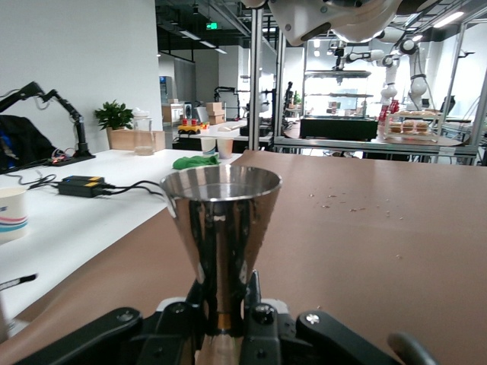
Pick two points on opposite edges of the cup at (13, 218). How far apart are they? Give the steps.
Real size ~ 9.6 cm
Edge pixels: (13, 187), (13, 239)
Size in the image = 239 - 187 = 52 px
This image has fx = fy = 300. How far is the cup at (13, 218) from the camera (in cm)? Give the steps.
Distance from the camera = focal length * real size / size in the image = 300 * 9.6 / 52 = 55.4 cm
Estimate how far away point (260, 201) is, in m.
0.105
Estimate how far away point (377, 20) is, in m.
0.305
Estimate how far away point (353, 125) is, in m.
1.848
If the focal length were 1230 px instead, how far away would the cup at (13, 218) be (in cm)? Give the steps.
Distance from the camera = focal length * real size / size in the image = 1230 * 9.6 / 52 = 227.1 cm
